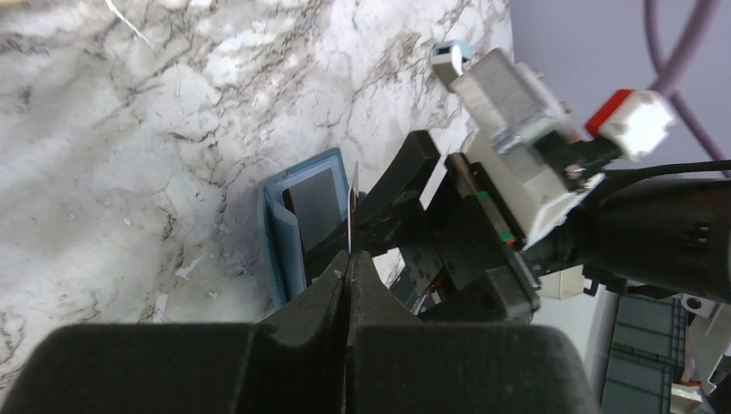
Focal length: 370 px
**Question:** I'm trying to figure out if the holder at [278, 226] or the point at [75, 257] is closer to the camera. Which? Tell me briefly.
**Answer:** Going with the point at [75, 257].

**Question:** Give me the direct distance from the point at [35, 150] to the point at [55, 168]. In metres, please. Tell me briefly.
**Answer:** 0.010 metres or so.

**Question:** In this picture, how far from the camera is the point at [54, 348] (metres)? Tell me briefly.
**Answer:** 0.032 metres, roughly.

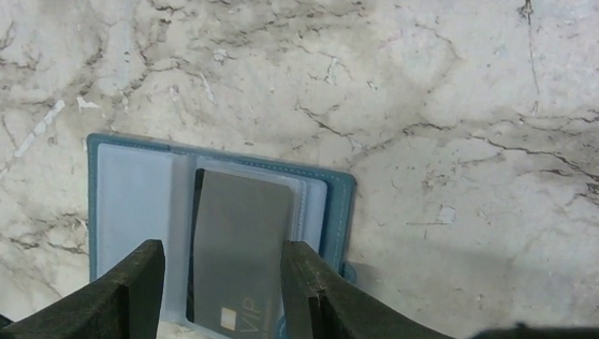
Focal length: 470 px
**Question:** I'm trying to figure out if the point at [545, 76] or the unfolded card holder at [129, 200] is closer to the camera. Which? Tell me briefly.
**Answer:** Going with the point at [545, 76].

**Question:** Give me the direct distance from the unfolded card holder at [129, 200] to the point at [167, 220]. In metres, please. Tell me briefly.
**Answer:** 0.028 metres or so.

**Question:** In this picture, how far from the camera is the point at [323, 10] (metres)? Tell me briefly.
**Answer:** 0.212 metres, roughly.

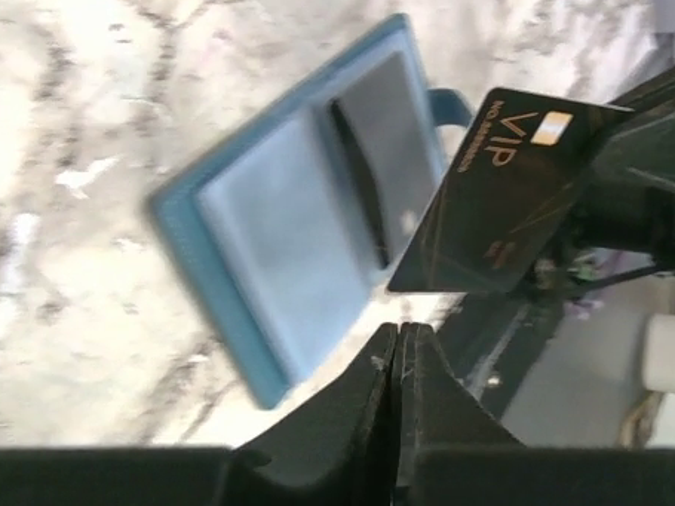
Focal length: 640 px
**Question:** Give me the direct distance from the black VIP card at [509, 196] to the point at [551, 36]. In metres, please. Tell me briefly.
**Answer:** 0.293 metres or so.

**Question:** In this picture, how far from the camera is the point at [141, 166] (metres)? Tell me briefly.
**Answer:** 0.210 metres, roughly.

